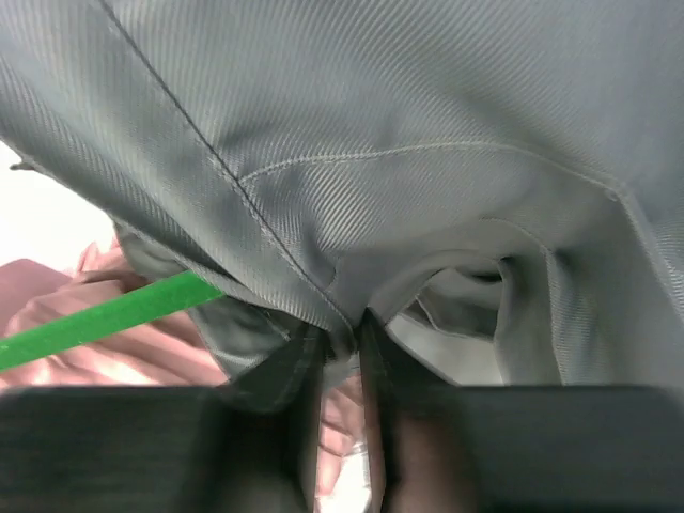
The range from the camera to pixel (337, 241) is 10.1 cm.
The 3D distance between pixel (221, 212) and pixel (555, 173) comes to 7.6 cm.
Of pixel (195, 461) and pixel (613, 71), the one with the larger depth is pixel (613, 71).
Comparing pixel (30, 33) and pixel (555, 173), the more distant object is pixel (555, 173).
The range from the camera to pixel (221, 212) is 8.9 cm.
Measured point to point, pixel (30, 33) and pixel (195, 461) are 6.8 cm apart.
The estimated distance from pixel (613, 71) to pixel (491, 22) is 3.0 cm.
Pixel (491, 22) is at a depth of 6.8 cm.
